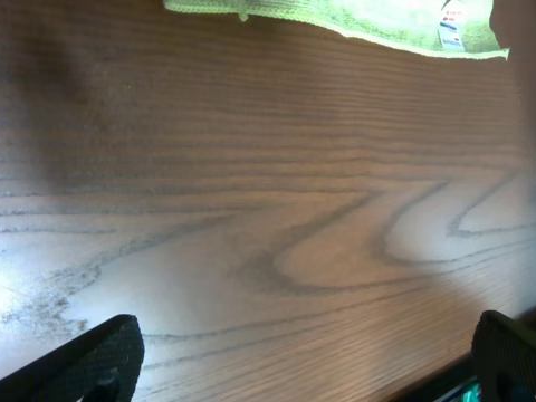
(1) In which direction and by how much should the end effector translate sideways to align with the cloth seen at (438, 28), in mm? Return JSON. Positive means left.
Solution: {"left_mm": -97}
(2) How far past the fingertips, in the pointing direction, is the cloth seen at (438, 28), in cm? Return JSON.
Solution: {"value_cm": 21.3}
